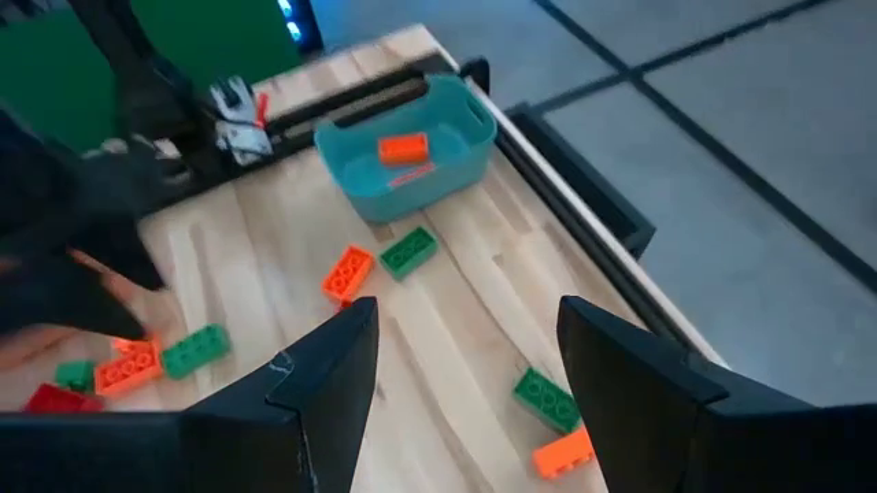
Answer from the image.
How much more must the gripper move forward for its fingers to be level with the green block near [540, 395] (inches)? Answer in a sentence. The along-axis distance from the fingertips to the green block near [540, 395] works out to 9.8 inches.
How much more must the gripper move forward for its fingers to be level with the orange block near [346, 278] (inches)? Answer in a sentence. The along-axis distance from the fingertips to the orange block near [346, 278] works out to 14.4 inches.
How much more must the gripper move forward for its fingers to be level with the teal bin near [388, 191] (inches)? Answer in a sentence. The along-axis distance from the fingertips to the teal bin near [388, 191] works out to 15.4 inches.
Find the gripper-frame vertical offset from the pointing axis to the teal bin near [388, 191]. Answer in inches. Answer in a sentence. For the arm to point straight at the teal bin near [388, 191], its up/down shift in gripper coordinates is 2.6 inches down.
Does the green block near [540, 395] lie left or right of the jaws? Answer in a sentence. Compared with the jaws, the green block near [540, 395] is off to the right.
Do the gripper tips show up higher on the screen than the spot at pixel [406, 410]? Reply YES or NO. YES.
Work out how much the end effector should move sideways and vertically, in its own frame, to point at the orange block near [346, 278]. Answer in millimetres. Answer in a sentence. The alignment correction needed for the orange block near [346, 278] in the tool frame is 114 millimetres to the left and 161 millimetres down.
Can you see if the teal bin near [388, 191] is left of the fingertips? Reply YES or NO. YES.
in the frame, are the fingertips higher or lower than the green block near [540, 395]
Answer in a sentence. The fingertips are higher in the frame.
